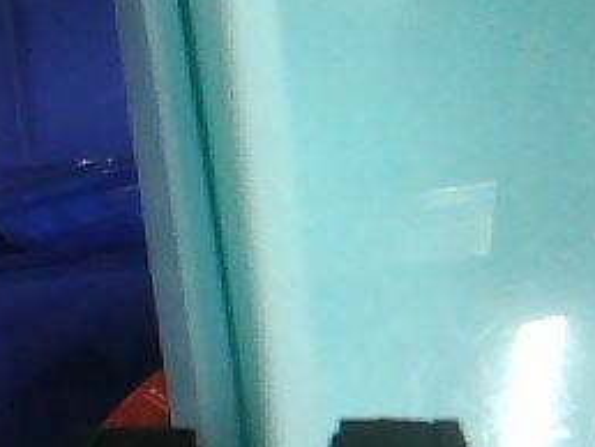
Looking at the point at column 33, row 132 and the carried bin at column 573, row 123, the camera sits closer to the carried bin at column 573, row 123.
The range offset of the point at column 420, row 270 beyond the point at column 294, row 443 is 13 centimeters.
In this image, the depth of the point at column 356, row 47 is roughly 23 centimeters.
The point at column 420, row 270 and the carried bin at column 573, row 123 sit about 4 centimeters from each other.
